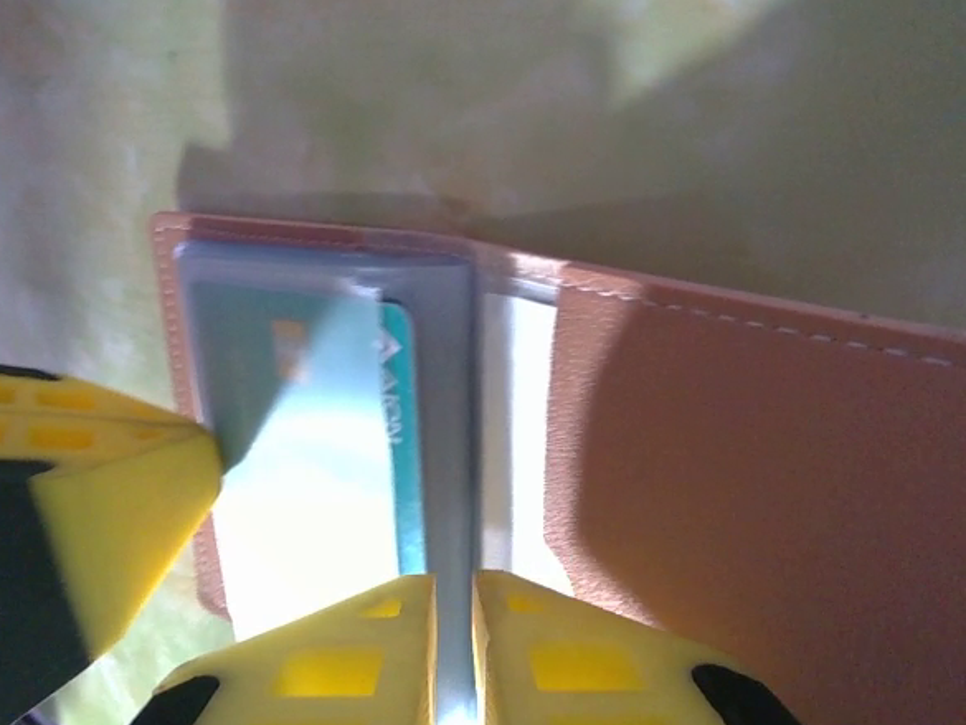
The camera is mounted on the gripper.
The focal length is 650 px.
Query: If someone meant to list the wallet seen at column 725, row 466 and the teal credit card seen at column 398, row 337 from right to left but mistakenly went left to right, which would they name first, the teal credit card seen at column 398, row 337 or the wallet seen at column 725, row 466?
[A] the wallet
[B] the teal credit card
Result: [B]
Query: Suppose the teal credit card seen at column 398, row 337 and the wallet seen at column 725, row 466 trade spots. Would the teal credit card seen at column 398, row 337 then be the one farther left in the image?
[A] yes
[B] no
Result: [B]
